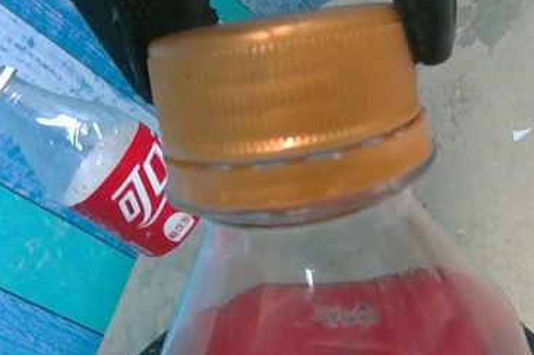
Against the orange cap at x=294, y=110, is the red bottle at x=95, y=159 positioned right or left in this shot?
left
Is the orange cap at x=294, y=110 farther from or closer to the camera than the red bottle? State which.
closer
